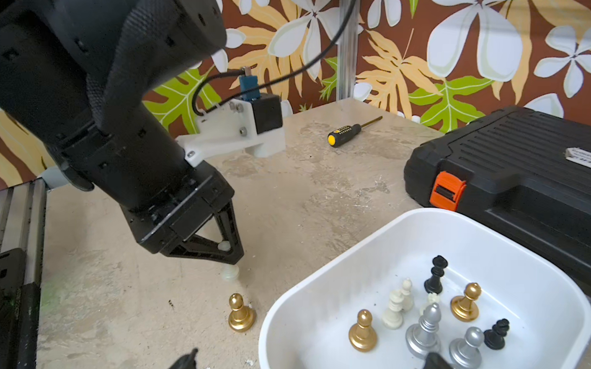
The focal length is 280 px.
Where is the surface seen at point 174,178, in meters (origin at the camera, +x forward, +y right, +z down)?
(0.202, -0.084, -0.003)

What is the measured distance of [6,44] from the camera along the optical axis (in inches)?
5.46

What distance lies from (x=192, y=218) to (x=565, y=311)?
0.299 metres

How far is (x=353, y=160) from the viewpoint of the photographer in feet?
1.727

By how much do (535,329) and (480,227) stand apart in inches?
3.82

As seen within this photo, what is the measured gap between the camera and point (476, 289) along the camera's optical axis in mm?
247

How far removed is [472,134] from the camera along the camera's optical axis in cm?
41.1

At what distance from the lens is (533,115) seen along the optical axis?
455 millimetres

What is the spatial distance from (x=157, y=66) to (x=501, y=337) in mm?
323

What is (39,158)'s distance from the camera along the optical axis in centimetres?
52.6

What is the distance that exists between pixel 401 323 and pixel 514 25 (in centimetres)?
51.0

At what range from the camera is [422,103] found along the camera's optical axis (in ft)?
2.201

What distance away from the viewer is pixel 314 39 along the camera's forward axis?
0.750 m

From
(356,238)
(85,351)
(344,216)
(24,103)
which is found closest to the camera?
(24,103)

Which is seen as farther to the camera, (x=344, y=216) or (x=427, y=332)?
(x=344, y=216)

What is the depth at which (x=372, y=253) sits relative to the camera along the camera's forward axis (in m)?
0.279

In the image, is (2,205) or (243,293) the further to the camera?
(2,205)

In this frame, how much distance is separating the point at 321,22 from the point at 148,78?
69.1 centimetres

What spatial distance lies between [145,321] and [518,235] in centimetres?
40.8

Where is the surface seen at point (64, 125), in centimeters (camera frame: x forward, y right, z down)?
(15.9, -12.3, -2.8)

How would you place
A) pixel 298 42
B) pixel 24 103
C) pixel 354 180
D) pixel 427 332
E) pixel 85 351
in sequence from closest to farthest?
pixel 24 103, pixel 427 332, pixel 85 351, pixel 354 180, pixel 298 42

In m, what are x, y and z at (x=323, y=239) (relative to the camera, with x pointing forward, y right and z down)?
(0.369, 0.037, 0.069)

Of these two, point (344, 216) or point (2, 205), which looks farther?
point (2, 205)
